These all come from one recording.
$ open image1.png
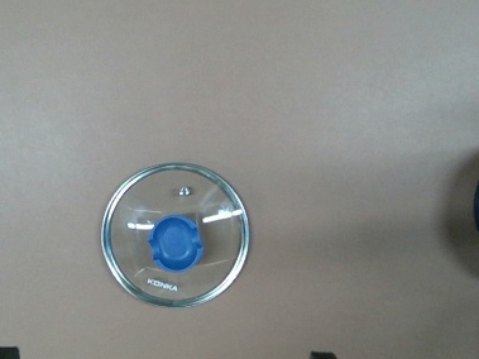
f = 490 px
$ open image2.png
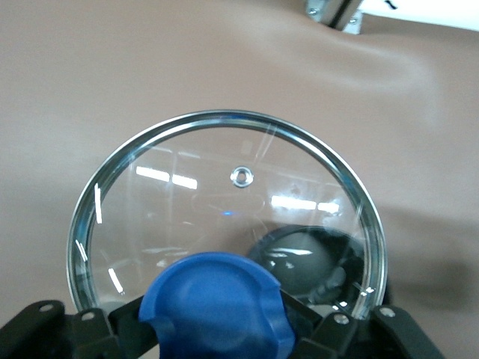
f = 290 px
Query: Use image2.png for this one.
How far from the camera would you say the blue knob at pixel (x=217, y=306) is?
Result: 108 millimetres
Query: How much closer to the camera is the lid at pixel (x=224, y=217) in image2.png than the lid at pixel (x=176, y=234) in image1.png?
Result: 172 millimetres
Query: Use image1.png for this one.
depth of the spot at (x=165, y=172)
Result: 572 millimetres
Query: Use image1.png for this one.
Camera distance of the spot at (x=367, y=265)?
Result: 609 millimetres
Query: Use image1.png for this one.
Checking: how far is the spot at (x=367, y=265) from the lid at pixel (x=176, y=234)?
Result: 244 millimetres
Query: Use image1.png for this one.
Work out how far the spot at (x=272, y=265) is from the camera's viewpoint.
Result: 594 millimetres
